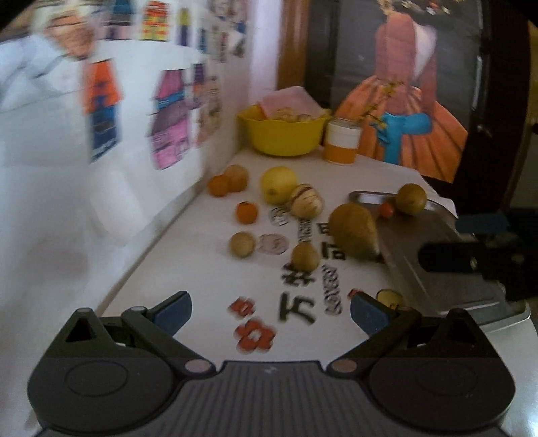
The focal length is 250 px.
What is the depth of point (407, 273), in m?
0.255
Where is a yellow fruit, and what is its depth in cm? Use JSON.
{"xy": [279, 181], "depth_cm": 33.8}
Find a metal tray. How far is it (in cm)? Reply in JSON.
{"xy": [434, 293], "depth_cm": 23.0}
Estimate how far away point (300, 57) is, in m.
0.542
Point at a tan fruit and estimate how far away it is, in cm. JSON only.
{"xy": [352, 225], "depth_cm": 25.7}
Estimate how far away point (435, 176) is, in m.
0.863
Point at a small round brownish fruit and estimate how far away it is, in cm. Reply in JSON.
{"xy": [412, 198], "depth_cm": 34.5}
